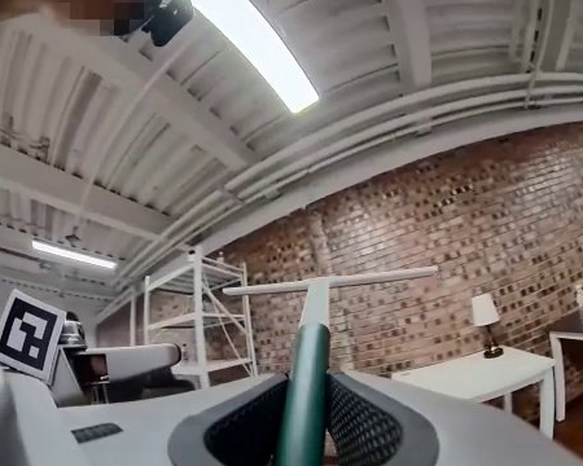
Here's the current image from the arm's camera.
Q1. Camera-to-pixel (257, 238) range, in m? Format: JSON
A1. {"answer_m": 2.13}

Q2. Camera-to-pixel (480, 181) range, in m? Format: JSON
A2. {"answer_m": 1.21}

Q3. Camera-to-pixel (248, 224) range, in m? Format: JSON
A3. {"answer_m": 2.29}

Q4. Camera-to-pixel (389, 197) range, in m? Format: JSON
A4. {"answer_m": 1.56}

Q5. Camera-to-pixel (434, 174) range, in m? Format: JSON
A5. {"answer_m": 1.43}

